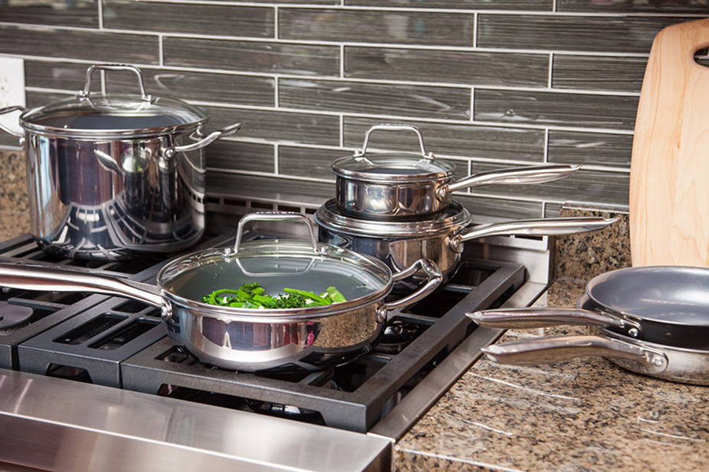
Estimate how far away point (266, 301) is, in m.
1.02
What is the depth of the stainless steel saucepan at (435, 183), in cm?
123.4
